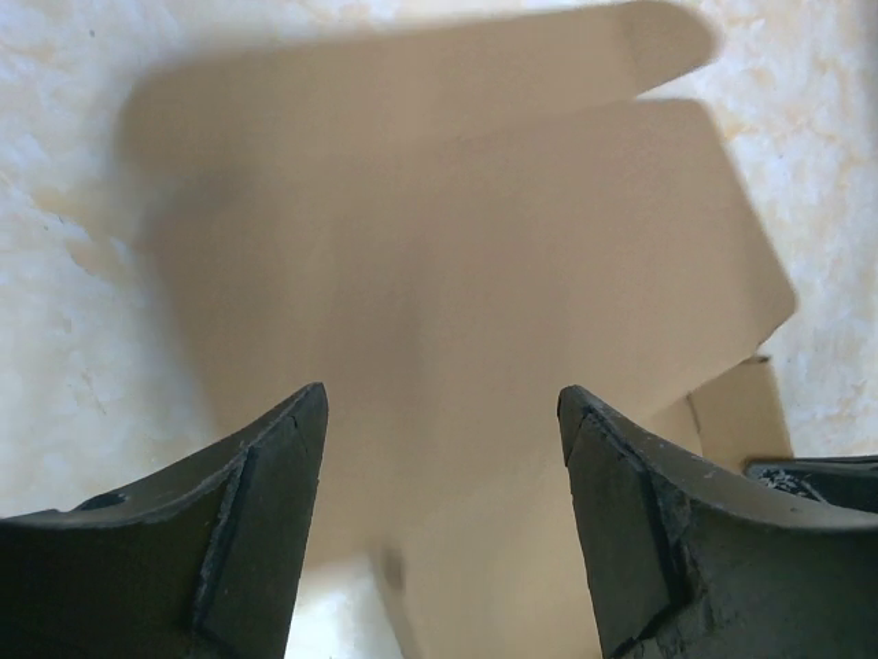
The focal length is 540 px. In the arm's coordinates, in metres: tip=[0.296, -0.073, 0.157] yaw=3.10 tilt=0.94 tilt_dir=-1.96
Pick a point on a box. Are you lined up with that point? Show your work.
Box: at (443, 223)
Spot straight below the gripper: (338, 365)
Error right in the image ≈ 0.059 m
Error up in the image ≈ 0.079 m
Image right, in the arm's axes = (cos(yaw), sin(yaw)) = (cos(3.10), sin(3.10)) = (-0.999, 0.042)
Image up, in the arm's axes = (-sin(yaw), cos(yaw)) = (-0.042, -0.999)
Move = error right × image right + error up × image up = 0.059 × (-0.999, 0.042) + 0.079 × (-0.042, -0.999) = (-0.062, -0.076) m
Target = tip + move = (0.296, -0.073) + (-0.062, -0.076) = (0.234, -0.149) m
Length of the move = √((-0.062)² + (-0.076)²) = 0.098 m
Lined up (within 0.02 m)? 0.098 ≥ 0.02, so no
